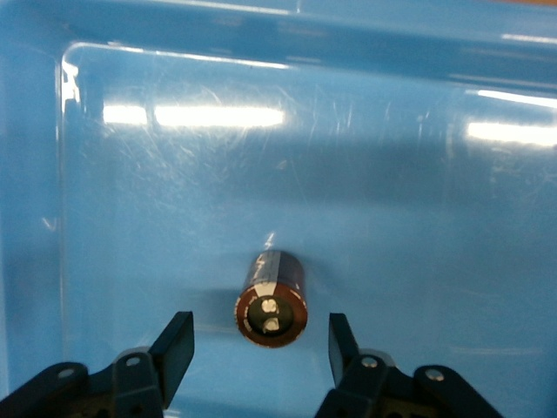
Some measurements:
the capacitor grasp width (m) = 0.028
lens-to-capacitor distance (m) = 0.140
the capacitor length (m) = 0.046
